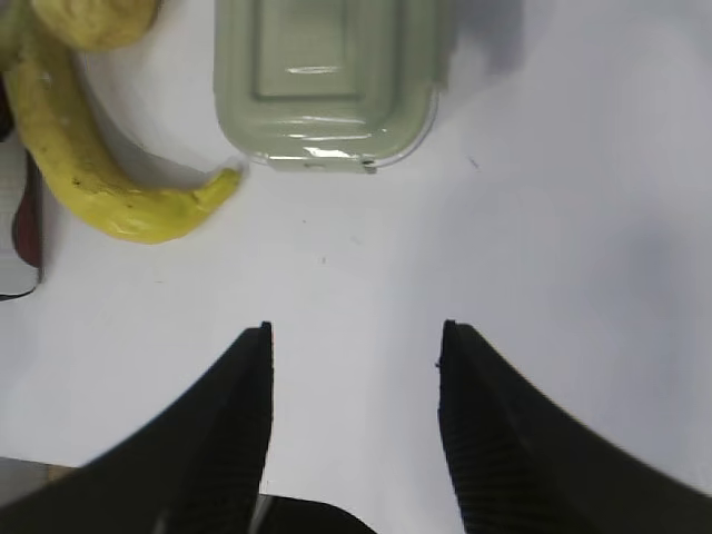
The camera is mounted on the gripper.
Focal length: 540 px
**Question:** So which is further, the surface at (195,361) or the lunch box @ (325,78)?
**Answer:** the surface at (195,361)

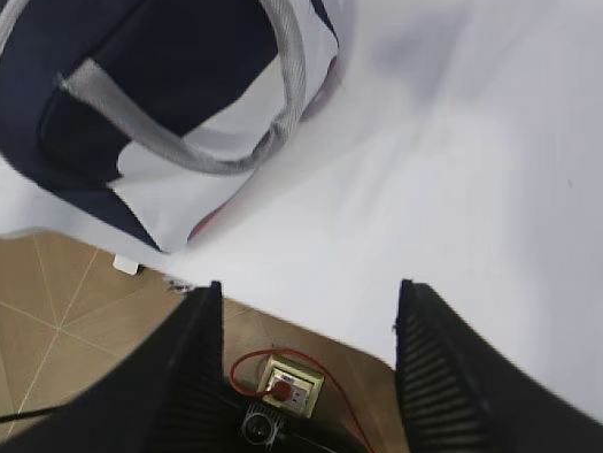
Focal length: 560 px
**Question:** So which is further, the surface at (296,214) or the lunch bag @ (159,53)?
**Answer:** the surface at (296,214)

